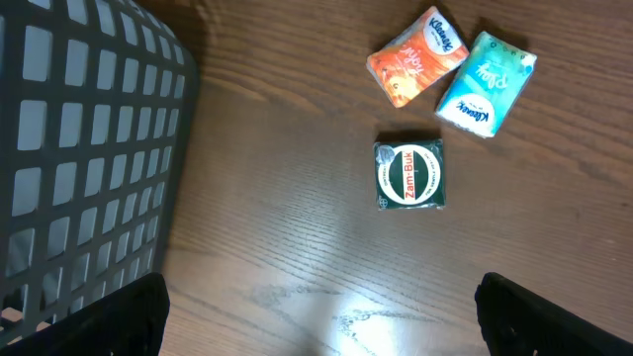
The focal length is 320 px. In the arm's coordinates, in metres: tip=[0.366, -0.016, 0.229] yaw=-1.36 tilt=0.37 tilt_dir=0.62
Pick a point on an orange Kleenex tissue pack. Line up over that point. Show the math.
Orange Kleenex tissue pack: pixel (427, 50)
Going straight down, the gripper lands at: (353, 183)
Gap right in the picture ≈ 0.062 m
Gap up in the picture ≈ 0.120 m
Picture right, in the arm's axes = (cos(yaw), sin(yaw)) = (cos(-1.36), sin(-1.36)) = (0.209, -0.978)
Picture up, in the arm's axes = (-sin(yaw), cos(yaw)) = (0.978, 0.209)
Move = gap right × picture right + gap up × picture up = 0.062 × (0.209, -0.978) + 0.120 × (0.978, 0.209) = (0.130, -0.036) m
Goal = tip + move = (0.366, -0.016) + (0.130, -0.036) = (0.496, -0.052) m
Length of the move = √(0.130² + (-0.036)²) = 0.135 m
Lined up before the move (within 0.02 m)? 0.135 ≥ 0.02, so no
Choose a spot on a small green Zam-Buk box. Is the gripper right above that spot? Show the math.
Small green Zam-Buk box: pixel (409, 162)
Going straight down, the gripper lands at: (353, 183)
Gap right in the picture ≈ 0.052 m
Gap up in the picture ≈ 0.025 m
Picture right, in the arm's axes = (cos(yaw), sin(yaw)) = (cos(-1.36), sin(-1.36)) = (0.209, -0.978)
Picture up, in the arm's axes = (-sin(yaw), cos(yaw)) = (0.978, 0.209)
Move = gap right × picture right + gap up × picture up = 0.052 × (0.209, -0.978) + 0.025 × (0.978, 0.209) = (0.035, -0.046) m
Goal = tip + move = (0.366, -0.016) + (0.035, -0.046) = (0.401, -0.062) m
Length of the move = √(0.035² + (-0.046)²) = 0.058 m
Lined up (within 0.02 m)? 0.058 ≥ 0.02, so no
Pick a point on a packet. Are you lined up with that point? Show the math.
Packet: pixel (482, 94)
Going straight down, the gripper lands at: (353, 183)
Gap right in the picture ≈ 0.108 m
Gap up in the picture ≈ 0.083 m
Picture right, in the arm's axes = (cos(yaw), sin(yaw)) = (cos(-1.36), sin(-1.36)) = (0.209, -0.978)
Picture up, in the arm's axes = (-sin(yaw), cos(yaw)) = (0.978, 0.209)
Move = gap right × picture right + gap up × picture up = 0.108 × (0.209, -0.978) + 0.083 × (0.978, 0.209) = (0.104, -0.088) m
Goal = tip + move = (0.366, -0.016) + (0.104, -0.088) = (0.470, -0.104) m
Length of the move = √(0.104² + (-0.088)²) = 0.136 m
Lined up (within 0.02 m)? 0.136 ≥ 0.02, so no
